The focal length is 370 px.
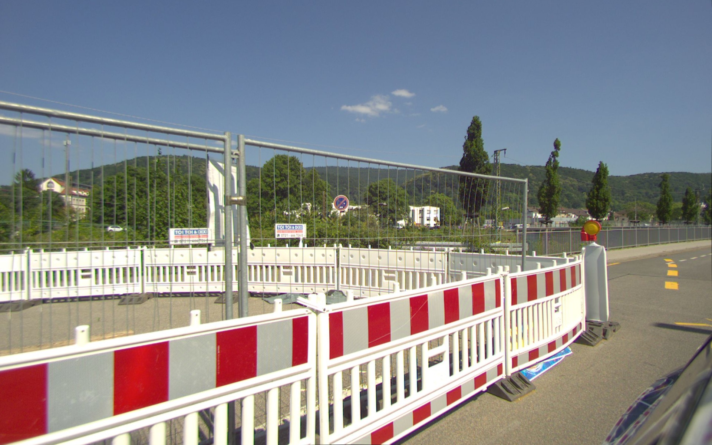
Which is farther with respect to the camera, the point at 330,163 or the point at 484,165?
the point at 484,165

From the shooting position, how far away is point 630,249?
20.1 m

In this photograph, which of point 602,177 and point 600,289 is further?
point 602,177

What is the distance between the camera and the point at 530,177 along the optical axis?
4.25 metres

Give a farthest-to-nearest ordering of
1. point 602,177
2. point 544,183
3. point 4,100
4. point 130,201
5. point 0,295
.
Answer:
point 602,177 → point 544,183 → point 130,201 → point 0,295 → point 4,100

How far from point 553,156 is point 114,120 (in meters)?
22.8

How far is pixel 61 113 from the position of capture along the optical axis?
173 centimetres

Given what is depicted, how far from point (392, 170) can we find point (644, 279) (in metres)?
10.5

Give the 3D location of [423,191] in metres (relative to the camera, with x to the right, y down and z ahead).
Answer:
(0.64, -0.23, 3.26)

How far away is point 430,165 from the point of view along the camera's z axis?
3279 millimetres

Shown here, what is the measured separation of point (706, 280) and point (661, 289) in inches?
96.5

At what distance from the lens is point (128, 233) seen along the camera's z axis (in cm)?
1325

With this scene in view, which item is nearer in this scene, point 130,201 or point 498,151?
point 130,201

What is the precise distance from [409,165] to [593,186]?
27.8 metres

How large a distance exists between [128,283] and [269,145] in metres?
7.19

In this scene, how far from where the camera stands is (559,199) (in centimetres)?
2032

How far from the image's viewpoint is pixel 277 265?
25.2 feet

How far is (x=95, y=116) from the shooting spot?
180 cm

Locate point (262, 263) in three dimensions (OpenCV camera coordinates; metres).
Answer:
(-1.88, 0.91, 7.79)

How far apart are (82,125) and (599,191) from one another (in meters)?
29.1

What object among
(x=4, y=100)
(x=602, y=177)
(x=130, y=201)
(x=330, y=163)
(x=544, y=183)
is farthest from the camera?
(x=602, y=177)

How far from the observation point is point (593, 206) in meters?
24.8

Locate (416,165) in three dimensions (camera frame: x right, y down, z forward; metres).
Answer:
(0.57, -0.44, 3.19)
